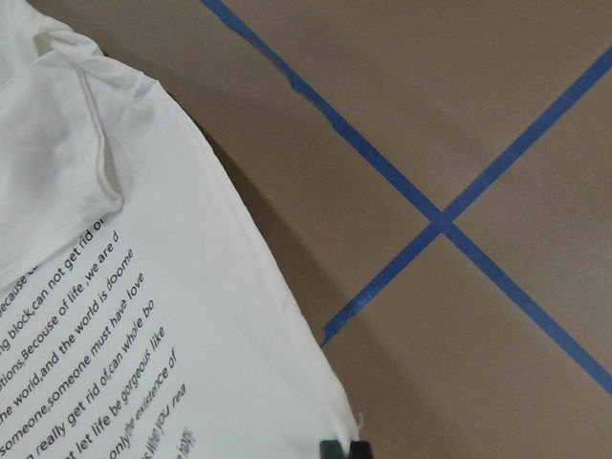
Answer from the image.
Input: How far is the point at (352, 262) from me, looking through this camera? Use cm. Round it. Write numbers in words.
Output: thirty-two centimetres
Input: Estimate how far from the lens the point at (268, 155) is. Use cm. Round it. Write numbers in words.
Output: thirty-two centimetres
Input: Quick one: depth of the point at (563, 142)? Use cm. Round it. Write numbers in words.
Output: twenty-nine centimetres
Input: Can you tell how far the point at (61, 159) is from the camera? Use cm. Round it. Write numbers in words.
Output: thirty-two centimetres
